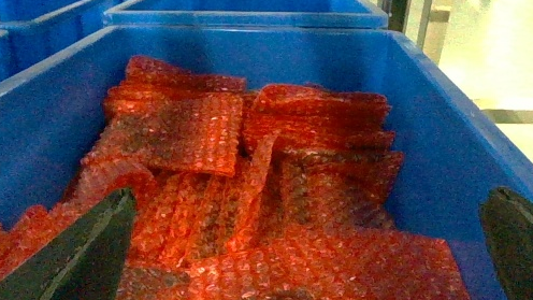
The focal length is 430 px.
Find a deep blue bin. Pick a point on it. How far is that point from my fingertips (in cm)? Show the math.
Where the fingertips would meet: at (303, 200), depth ≈ 10.1 cm
Deep blue bin: at (291, 2), depth ≈ 94.1 cm
Forward = object depth − fingertip depth = 94.1 − 10.1 = 84.0 cm
Right of the fingertips ≈ 4.9 cm
Down from the fingertips ≈ -24.1 cm
Total distance = √(forward² + right² + down²) = √(84.0² + 4.9² + (-24.1)²) = 87.5 cm
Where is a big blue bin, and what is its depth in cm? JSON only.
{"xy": [2, 153], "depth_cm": 30.4}
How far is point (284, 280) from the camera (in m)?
0.242
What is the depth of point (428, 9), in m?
0.765
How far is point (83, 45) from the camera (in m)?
0.434
